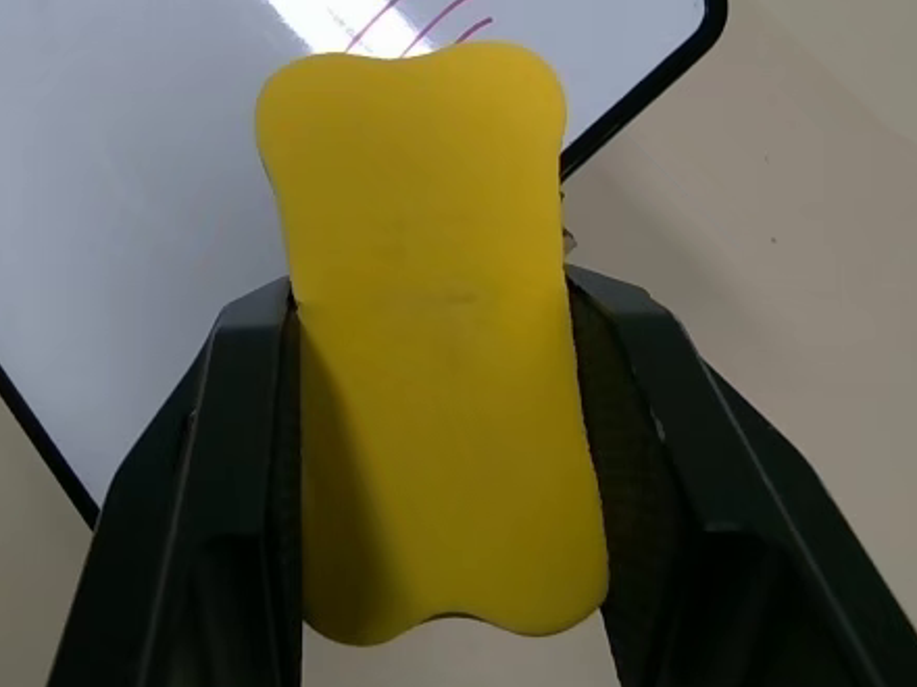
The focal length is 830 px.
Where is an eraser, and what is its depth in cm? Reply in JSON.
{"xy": [434, 336], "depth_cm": 8.8}
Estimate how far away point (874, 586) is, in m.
0.06
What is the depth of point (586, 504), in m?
0.08
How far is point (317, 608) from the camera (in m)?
0.08
